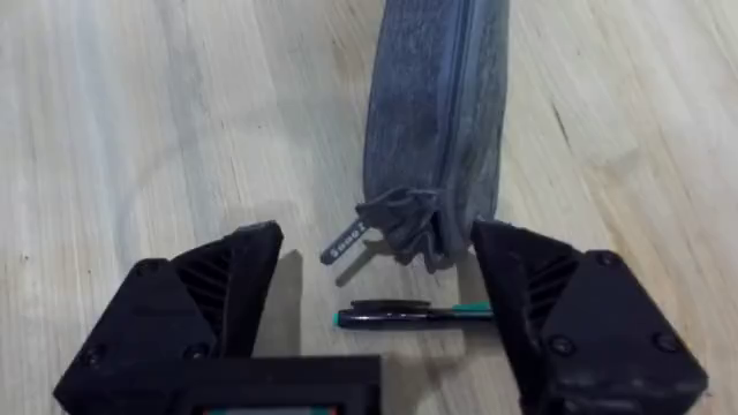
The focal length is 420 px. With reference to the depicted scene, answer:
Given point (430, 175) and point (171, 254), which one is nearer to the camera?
point (430, 175)

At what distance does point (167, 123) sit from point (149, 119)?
0.013m

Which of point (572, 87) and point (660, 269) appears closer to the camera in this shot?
point (660, 269)

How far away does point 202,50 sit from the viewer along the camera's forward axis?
0.961 ft

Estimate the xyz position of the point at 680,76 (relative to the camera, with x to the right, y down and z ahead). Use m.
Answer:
(0.218, -0.089, 0.299)

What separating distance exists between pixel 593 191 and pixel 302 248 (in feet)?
0.624

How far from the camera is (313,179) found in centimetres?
27.1

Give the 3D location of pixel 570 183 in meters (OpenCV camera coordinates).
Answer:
(0.128, -0.011, 0.275)

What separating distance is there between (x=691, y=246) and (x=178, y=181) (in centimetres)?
32.8

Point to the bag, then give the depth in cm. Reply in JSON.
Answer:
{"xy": [438, 105], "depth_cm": 18.4}

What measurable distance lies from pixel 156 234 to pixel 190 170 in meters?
0.045

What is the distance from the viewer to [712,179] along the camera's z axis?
279mm

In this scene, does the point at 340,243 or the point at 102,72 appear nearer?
the point at 340,243

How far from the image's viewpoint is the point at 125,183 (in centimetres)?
26.7

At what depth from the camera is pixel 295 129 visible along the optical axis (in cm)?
27.9

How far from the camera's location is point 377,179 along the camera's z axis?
230 mm

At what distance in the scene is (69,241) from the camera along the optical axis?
10.10 inches

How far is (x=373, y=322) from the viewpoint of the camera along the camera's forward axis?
0.240m
